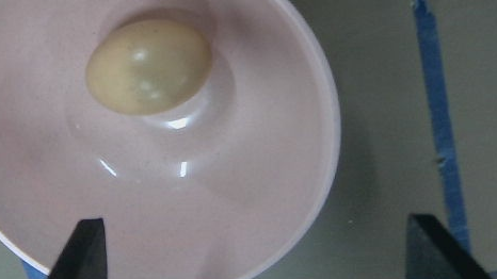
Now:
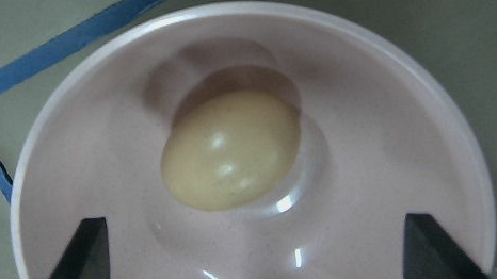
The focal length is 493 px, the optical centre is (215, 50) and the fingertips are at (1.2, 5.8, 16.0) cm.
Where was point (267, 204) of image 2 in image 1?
[168, 119]
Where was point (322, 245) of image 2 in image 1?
[208, 164]
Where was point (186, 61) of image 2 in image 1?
out of view
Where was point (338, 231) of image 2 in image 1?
[223, 155]
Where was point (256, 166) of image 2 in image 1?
[166, 85]
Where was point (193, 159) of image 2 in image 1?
[114, 65]
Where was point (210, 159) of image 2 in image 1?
[129, 69]
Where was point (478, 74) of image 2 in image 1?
[373, 58]
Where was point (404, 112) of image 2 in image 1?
[297, 74]
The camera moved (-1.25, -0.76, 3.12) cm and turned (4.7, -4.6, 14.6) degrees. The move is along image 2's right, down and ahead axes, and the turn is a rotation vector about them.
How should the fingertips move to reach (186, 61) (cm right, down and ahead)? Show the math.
Match in image 1: out of view, so can't triangulate
Estimated depth: about 18.9 cm
Right of the camera = (x - centre x) * depth / focal length = (186 - 215) * 18.9 / 493 = -1.1 cm
Down from the camera = (y - centre y) * depth / focal length = (61 - 50) * 18.9 / 493 = 0.4 cm
From the fingertips = (right, down, depth) - fingertips = (-1.1, 0.4, 18.9) - (1.2, 5.8, 16.0) = (-2.3, -5.4, 2.9) cm
If I closed now, would that point be between the fingertips? no
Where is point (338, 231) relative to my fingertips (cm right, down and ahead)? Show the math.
Match in image 1: (223, 155)
Lens distortion: small
Corrected for the turn = (223, 155) rotated by (-4.7, 4.6, -14.6) degrees = (295, 188)
Disparity in x = 295 - 338 = -43 px
Pixels from centre = 295 - 215 = 80 px
Depth = (focal length * move right - pixels from centre * move ahead) / disparity = (493 * (-1.25) - 80 * 3.12) / (-43) = (-616.25 - 249.6) / (-43) = -865.85 / (-43) = 20.1 cm
Right of the camera = (x - centre x) * depth / focal length = (338 - 215) * 20.1 / 493 = 5.0 cm
Down from the camera = (y - centre y) * depth / focal length = (231 - 50) * 20.1 / 493 = 7.4 cm
From the fingertips = (right, down, depth) - fingertips = (5.0, 7.4, 20.1) - (1.2, 5.8, 16.0) = (3.8, 1.6, 4.1) cm
If I closed now, would that point be between the fingertips? no
